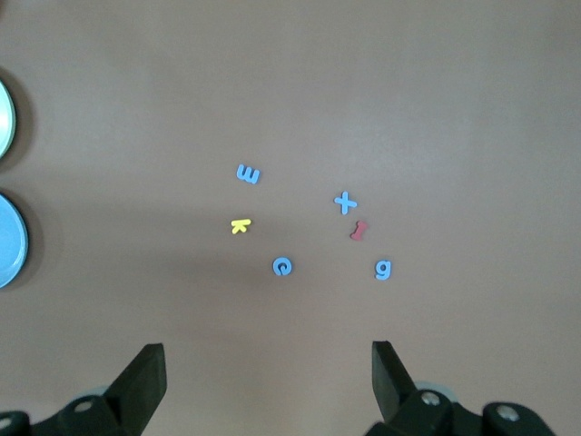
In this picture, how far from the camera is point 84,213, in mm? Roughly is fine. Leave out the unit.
626
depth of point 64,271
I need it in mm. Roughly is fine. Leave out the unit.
641
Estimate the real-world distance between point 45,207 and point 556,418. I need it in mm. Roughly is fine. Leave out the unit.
972
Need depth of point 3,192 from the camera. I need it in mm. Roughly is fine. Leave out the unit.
633
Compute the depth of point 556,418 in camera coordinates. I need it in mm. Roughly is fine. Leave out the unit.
602
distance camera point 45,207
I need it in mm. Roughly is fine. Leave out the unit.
630
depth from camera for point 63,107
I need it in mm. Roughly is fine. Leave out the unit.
608
